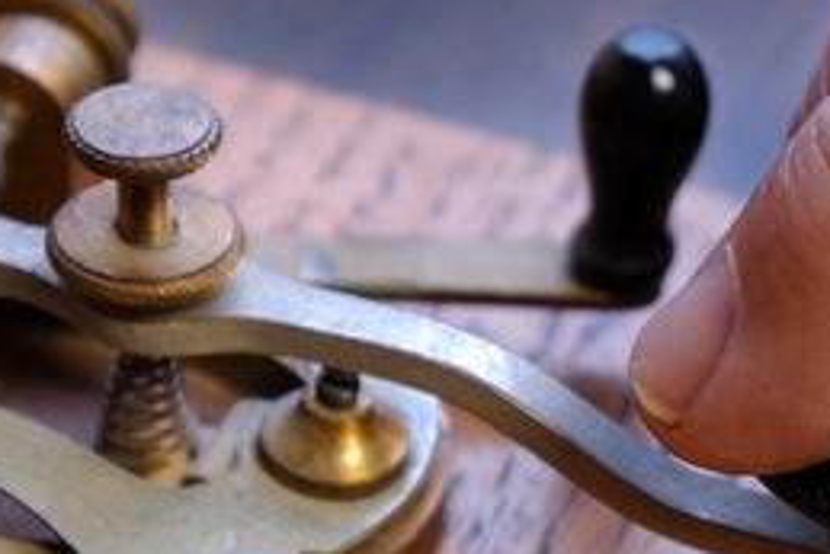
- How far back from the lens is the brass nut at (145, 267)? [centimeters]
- Around 24.1cm.
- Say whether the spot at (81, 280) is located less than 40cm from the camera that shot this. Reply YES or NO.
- YES
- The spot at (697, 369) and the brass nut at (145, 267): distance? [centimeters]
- 3.5cm
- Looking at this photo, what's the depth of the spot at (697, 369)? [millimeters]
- That's 233mm.
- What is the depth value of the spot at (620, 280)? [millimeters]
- The camera is 274mm from the spot at (620, 280).
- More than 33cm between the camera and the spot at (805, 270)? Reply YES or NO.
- NO
